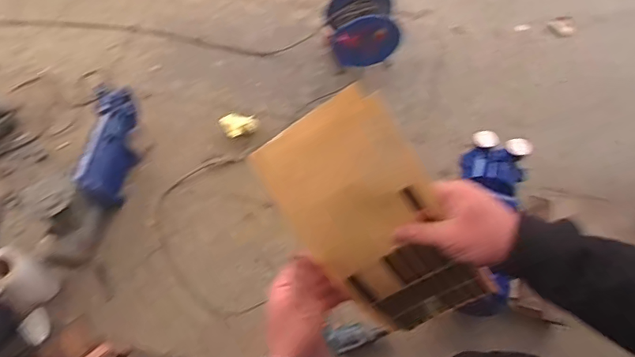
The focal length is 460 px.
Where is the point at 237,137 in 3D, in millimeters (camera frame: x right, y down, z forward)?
(-325, -165, 1853)

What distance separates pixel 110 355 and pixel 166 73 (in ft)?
3.943

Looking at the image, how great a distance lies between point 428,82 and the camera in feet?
6.446

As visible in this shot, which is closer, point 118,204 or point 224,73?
point 118,204

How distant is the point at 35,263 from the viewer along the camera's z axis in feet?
4.985

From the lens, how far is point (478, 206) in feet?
1.574

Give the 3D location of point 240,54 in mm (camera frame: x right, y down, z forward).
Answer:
(-357, -573, 2120)

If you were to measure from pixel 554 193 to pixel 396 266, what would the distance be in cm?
170.8

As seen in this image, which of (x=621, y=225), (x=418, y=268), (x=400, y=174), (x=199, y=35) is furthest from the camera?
(x=199, y=35)

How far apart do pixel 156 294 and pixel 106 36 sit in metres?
1.253

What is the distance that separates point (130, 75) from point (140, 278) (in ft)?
3.201

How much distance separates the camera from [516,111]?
6.571 feet

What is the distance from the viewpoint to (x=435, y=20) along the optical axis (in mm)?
2157

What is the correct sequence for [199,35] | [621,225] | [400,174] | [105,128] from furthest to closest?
[199,35]
[621,225]
[105,128]
[400,174]

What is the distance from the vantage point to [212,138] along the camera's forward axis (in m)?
1.895

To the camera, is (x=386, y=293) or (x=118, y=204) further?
(x=118, y=204)

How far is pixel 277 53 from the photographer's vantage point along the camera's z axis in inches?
84.80

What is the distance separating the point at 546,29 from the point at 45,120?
2.219 m

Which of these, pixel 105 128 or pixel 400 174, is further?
pixel 105 128

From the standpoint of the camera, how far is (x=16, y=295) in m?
1.440

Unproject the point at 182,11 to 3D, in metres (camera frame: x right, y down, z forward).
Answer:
(-0.649, -0.806, 2.206)

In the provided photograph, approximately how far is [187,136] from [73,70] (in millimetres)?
625

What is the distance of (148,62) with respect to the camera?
81.88 inches
